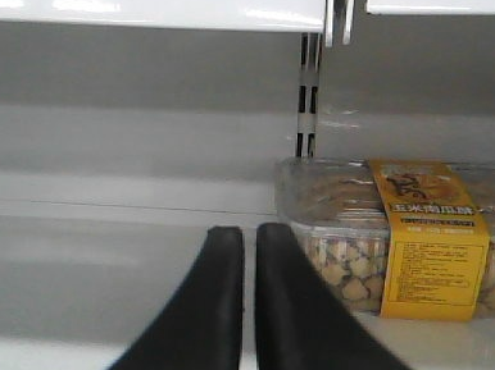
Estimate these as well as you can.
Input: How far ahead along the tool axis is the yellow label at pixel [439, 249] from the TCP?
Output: 30.5 centimetres
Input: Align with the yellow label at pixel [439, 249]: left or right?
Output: Right
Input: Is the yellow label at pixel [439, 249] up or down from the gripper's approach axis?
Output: Down
